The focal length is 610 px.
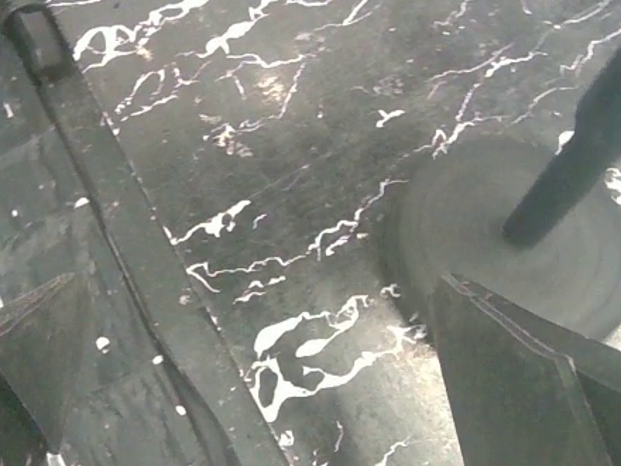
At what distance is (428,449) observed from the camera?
0.28 m

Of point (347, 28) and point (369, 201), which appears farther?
point (347, 28)

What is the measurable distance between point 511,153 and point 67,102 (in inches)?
9.62

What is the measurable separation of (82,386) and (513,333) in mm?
248

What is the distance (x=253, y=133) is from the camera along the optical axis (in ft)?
1.08

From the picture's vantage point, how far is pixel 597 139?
0.19 m

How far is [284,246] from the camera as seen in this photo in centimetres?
31.0

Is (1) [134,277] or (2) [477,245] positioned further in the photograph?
(1) [134,277]

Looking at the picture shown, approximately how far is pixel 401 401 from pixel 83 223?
18.6cm

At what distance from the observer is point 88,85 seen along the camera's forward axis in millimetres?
344

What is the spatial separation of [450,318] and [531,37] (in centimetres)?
25.2

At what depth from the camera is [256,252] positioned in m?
0.31

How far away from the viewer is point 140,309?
30.6 cm

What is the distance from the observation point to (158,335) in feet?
0.99

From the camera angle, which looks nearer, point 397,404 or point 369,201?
point 397,404

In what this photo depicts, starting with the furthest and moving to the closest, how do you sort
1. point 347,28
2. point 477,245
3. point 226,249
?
point 347,28, point 226,249, point 477,245

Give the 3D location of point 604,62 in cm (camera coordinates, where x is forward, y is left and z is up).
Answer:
(33.1, -15.6, 9.1)

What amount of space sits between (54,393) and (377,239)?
0.683ft

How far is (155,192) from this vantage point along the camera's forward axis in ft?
1.05

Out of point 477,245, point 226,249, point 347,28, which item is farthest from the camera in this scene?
point 347,28

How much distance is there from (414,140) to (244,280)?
11.4cm

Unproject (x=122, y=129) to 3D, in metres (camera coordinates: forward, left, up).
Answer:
(0.333, 0.105, 0.058)

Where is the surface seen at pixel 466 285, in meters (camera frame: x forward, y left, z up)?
(0.132, -0.033, -0.011)
